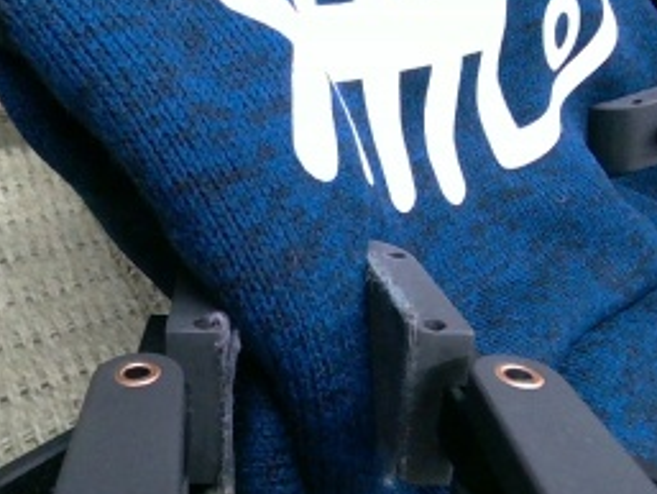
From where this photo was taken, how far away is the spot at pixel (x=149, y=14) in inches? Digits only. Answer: 3.1
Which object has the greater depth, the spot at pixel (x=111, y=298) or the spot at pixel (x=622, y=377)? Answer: spot at pixel (x=111, y=298)
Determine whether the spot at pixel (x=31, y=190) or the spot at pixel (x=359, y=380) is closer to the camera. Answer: spot at pixel (x=359, y=380)
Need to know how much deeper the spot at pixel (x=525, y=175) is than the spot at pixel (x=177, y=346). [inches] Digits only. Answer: 3.8
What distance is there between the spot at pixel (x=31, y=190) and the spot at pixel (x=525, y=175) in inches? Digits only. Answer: 11.0
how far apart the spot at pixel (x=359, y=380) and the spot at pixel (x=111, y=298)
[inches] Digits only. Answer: 9.7
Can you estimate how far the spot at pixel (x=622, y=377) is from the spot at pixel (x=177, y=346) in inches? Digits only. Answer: 5.4
